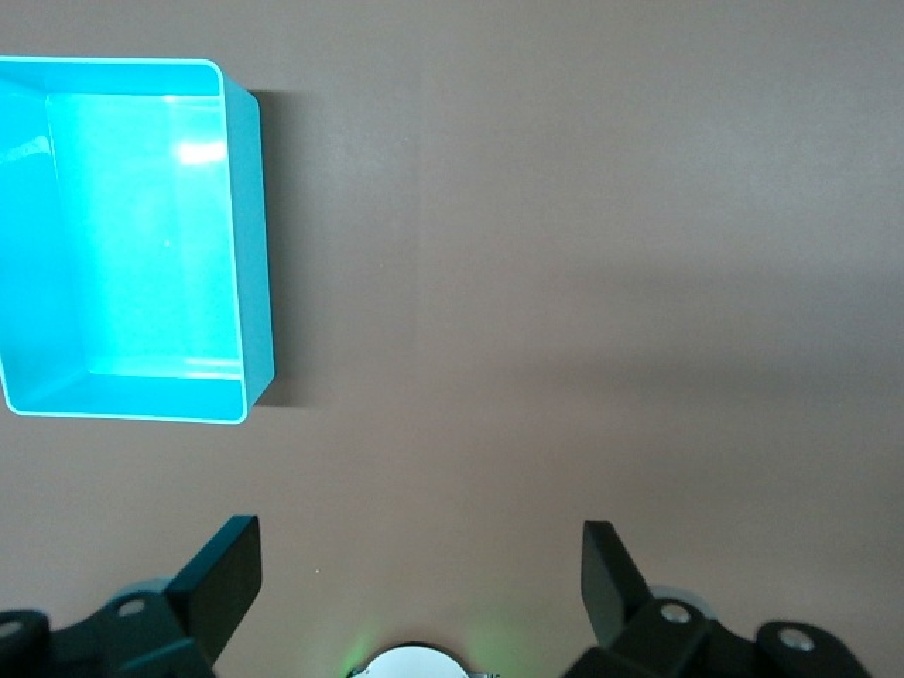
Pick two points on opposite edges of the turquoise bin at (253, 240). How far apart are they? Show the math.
Actual size ≈ 32.8 cm
Edge pixels: (137, 60), (137, 418)
Size in the image = 418 − 60 = 358 px
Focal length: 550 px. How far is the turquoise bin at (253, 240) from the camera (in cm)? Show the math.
Distance from the camera = focal length × actual size ÷ size in the image = 550 × 32.8 ÷ 358 = 50.4 cm
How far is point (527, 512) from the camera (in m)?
0.642
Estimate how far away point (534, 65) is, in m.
0.531
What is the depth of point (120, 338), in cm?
61.5
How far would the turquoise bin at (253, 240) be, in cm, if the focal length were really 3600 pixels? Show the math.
Distance from the camera = focal length × actual size ÷ size in the image = 3600 × 32.8 ÷ 358 = 329.8 cm
